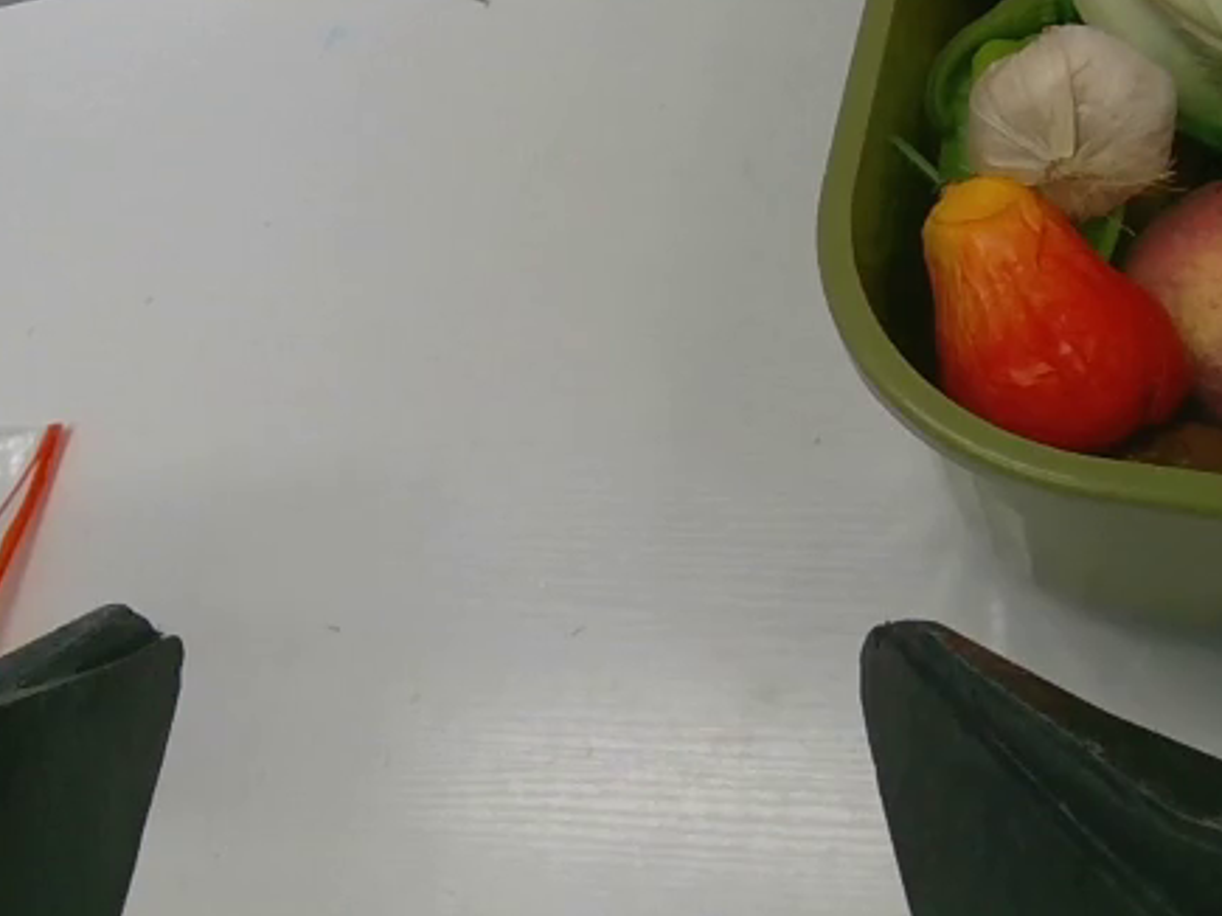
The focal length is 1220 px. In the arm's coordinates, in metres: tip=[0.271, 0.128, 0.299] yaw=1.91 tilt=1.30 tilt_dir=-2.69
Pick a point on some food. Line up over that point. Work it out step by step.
Food: pixel (1060, 341)
Spot straight below the gripper: (853, 871)
Error right in the picture ≈ 0.079 m
Error up in the picture ≈ 0.103 m
Picture right, in the arm's axes = (cos(yaw), sin(yaw)) = (cos(1.91), sin(1.91)) = (-0.333, 0.943)
Picture up, in the arm's axes = (-sin(yaw), cos(yaw)) = (-0.943, -0.333)
Move = error right × picture right + error up × picture up = 0.079 × (-0.333, 0.943) + 0.103 × (-0.943, -0.333) = (-0.123, 0.040) m
Target = tip + move = (0.271, 0.128) + (-0.123, 0.040) = (0.148, 0.168) m
Length of the move = √((-0.123)² + 0.040²) = 0.129 m
Lined up before the move (within 0.02 m)? 0.129 ≥ 0.02, so no
